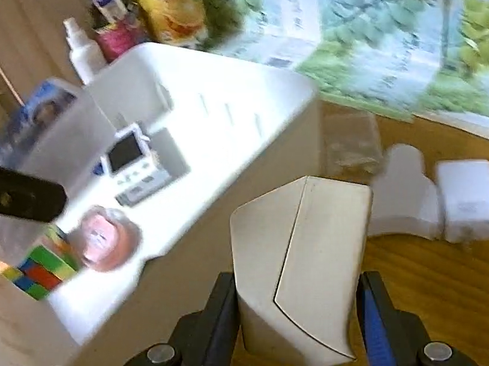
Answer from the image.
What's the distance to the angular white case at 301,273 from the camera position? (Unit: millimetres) 106 mm
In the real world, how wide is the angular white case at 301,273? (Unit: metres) 0.04 m
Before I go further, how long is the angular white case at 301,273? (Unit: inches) 2 in
